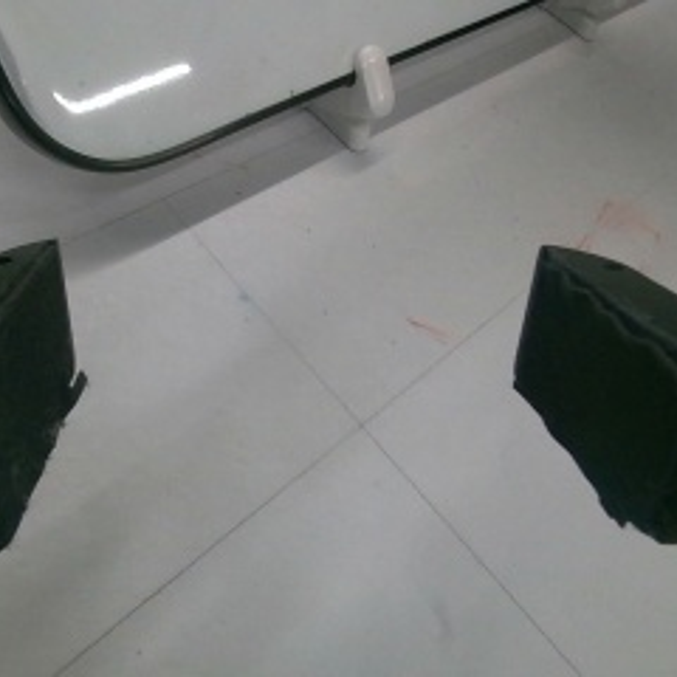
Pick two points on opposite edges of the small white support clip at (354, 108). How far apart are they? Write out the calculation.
Real size ≈ 2.9 cm
Edges: (332, 132), (388, 72)
Size in the image = √((388 − 332)² + (132 − 72)²) = 82 px
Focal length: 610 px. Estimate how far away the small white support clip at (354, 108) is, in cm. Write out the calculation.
Depth = focal length × real size ÷ size in the image = 610 × 2.9 ÷ 82 = 21.6 cm
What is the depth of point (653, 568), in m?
0.17
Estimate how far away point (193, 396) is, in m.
0.16
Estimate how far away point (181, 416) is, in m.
0.16
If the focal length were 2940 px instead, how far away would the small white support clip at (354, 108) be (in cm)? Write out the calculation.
Depth = focal length × real size ÷ size in the image = 2940 × 2.9 ÷ 82 = 104.0 cm
